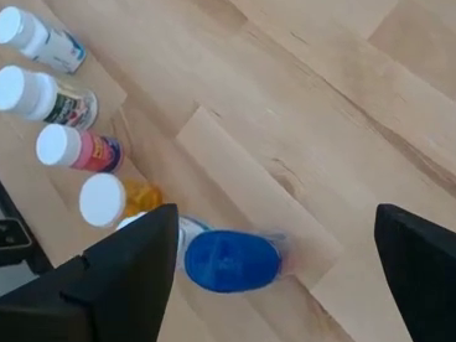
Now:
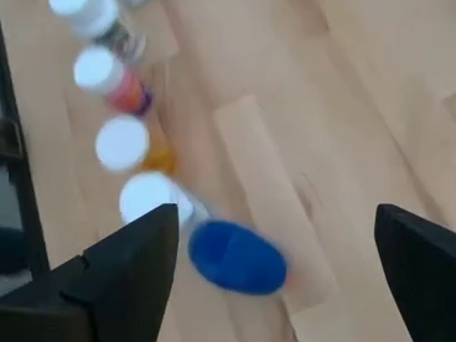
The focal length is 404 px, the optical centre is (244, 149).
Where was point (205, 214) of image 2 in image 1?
[198, 231]
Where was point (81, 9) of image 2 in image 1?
[20, 99]
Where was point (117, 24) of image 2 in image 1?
[60, 97]
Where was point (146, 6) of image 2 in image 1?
[84, 67]
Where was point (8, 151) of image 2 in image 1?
[17, 244]
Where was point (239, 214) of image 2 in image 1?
[232, 218]
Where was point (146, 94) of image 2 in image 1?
[113, 146]
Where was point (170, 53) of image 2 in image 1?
[121, 100]
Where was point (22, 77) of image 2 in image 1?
[8, 176]
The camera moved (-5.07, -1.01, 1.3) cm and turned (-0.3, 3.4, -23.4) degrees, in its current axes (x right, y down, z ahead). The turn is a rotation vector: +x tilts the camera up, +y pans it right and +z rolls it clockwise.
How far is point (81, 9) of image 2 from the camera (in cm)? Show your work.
In image 1: (20, 99)
Lens distortion: small
With the camera's turn undone = (20, 99) rotated by (0.3, -3.4, 23.4) degrees = (29, 2)
Parallax in x = 29 − 81 = -52 px
Pixels from centre = 29 − 244 = -215 px
Depth = (focal length × move right − pixels from centre × move ahead) / parallax = (404 × (-5.07) − (-215) × 1.3) / (-52) = (-2048.28 − (-279.5)) / (-52) = -1768.78 / (-52) = 34.0 cm
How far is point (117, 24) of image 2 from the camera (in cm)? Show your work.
In image 1: (60, 97)
Lens distortion: small
With the camera's turn undone = (60, 97) rotated by (0.3, -3.4, 23.4) degrees = (68, 18)
Parallax in x = 68 − 117 = -49 px
Pixels from centre = 68 − 244 = -176 px
Depth = (focal length × move right − pixels from centre × move ahead) / parallax = (404 × (-5.07) − (-176) × 1.3) / (-49) = (-2048.28 − (-228.8)) / (-49) = -1819.48 / (-49) = 37.1 cm
